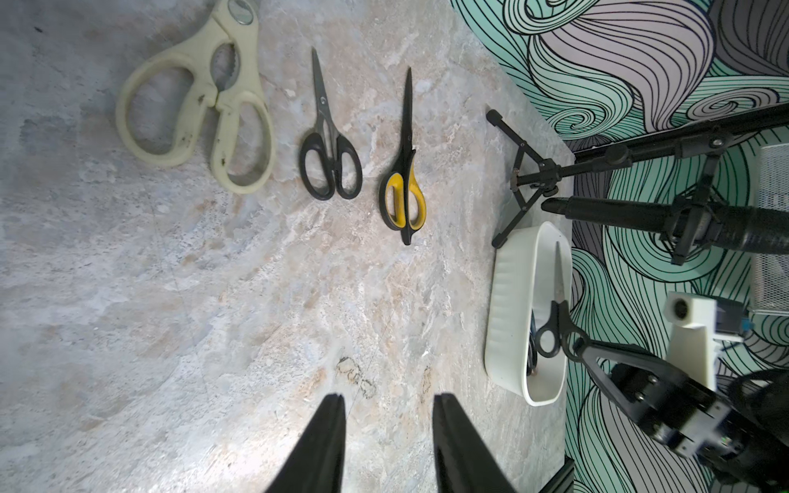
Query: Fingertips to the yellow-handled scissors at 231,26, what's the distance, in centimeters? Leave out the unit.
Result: 23.3
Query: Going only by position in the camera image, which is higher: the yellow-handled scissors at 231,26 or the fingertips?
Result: the yellow-handled scissors at 231,26
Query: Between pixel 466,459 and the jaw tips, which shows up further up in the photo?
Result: the jaw tips
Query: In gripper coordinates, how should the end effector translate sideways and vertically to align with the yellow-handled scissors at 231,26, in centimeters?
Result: left 10.4, up 13.0
